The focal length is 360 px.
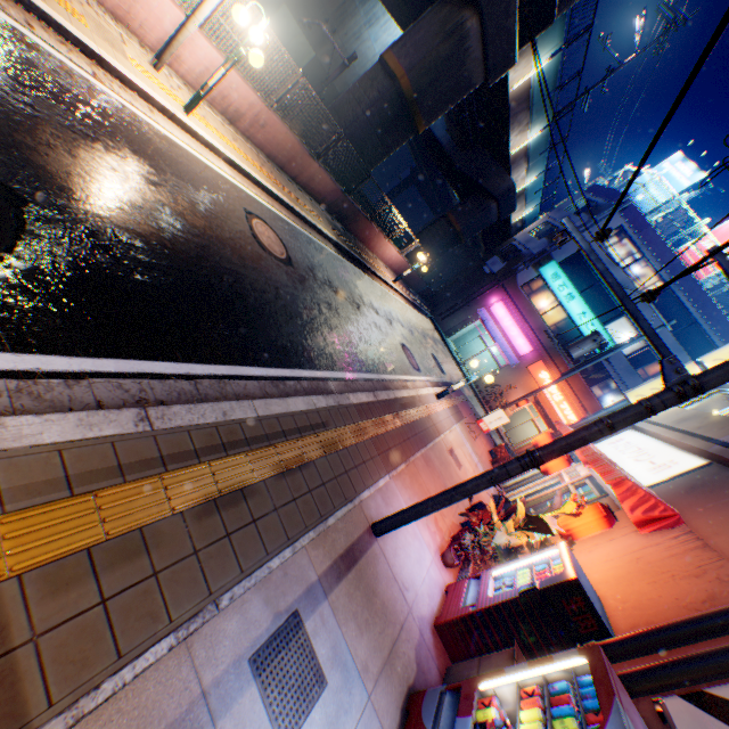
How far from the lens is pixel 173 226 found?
17.6 feet

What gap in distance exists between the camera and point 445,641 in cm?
504

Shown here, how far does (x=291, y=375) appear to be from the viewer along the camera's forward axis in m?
5.96

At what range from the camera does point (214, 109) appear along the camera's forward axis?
9.27 metres

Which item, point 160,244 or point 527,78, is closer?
point 160,244

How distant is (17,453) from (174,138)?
23.0 ft

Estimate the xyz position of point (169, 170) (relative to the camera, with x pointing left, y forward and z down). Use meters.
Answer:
(3.30, 6.15, -3.28)

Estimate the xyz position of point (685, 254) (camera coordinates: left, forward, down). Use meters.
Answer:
(-22.67, 25.77, -7.77)

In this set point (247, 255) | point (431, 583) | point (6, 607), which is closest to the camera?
point (6, 607)

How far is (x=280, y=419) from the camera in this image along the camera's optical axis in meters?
4.70

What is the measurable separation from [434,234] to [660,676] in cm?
2608

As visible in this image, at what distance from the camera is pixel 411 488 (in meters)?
7.16

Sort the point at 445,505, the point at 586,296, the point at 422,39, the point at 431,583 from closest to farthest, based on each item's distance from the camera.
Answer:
the point at 445,505 < the point at 431,583 < the point at 422,39 < the point at 586,296

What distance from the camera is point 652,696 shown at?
11.3 ft

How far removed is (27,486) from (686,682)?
5545 mm

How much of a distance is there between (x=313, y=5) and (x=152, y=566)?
975 inches

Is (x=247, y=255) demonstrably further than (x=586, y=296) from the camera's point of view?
No

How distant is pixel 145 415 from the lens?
10.2ft

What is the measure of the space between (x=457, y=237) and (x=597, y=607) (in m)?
25.8

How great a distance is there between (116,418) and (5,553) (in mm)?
1087

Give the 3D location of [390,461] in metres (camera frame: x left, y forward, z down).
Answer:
(-0.49, 6.94, 1.85)

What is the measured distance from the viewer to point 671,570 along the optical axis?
516cm
